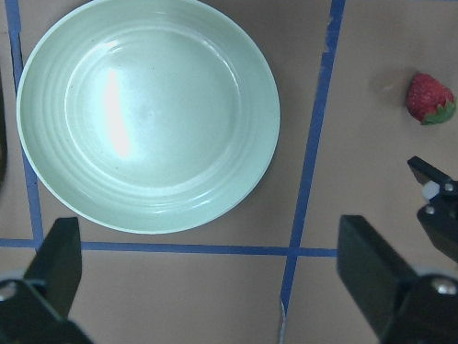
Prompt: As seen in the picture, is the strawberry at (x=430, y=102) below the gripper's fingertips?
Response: no

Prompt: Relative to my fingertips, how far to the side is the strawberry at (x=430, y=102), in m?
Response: right 0.170 m

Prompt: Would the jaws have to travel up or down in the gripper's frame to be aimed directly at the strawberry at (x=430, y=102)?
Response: up

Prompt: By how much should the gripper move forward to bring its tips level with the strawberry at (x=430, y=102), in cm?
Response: approx. 16.5 cm

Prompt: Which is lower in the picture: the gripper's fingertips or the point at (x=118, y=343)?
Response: the point at (x=118, y=343)

